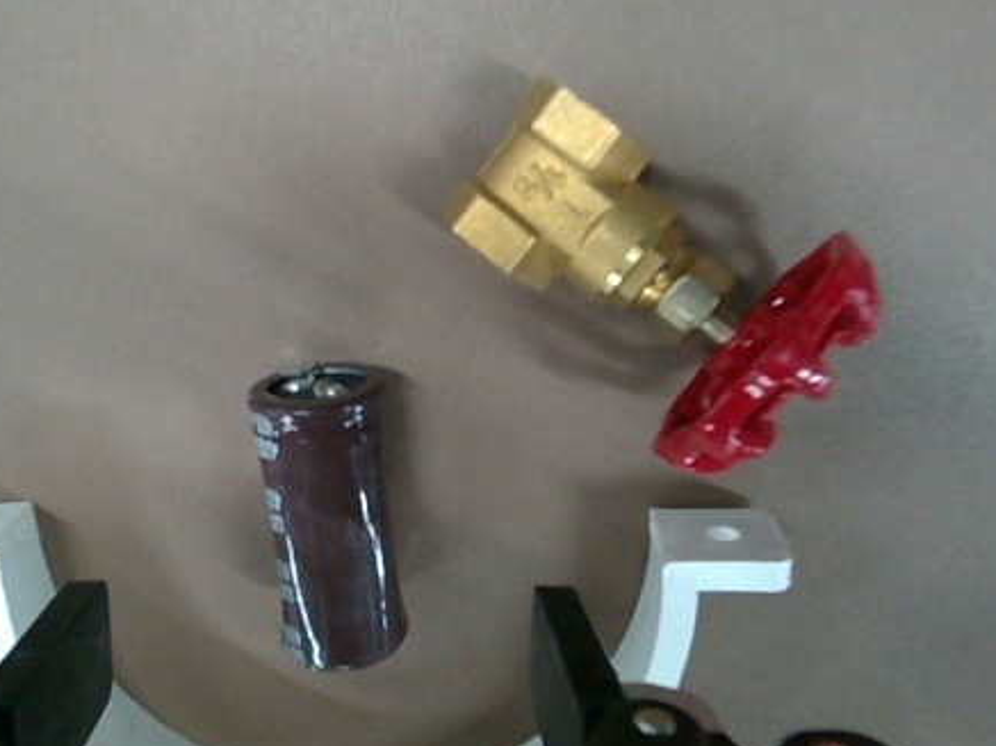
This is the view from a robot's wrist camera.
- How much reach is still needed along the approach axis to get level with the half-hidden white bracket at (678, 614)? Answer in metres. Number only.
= 0.018
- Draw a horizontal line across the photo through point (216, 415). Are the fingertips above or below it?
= below
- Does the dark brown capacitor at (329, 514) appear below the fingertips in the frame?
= no
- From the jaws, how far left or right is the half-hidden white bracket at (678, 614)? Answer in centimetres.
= 7.3 to the right
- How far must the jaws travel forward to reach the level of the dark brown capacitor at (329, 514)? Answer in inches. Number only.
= 0.8
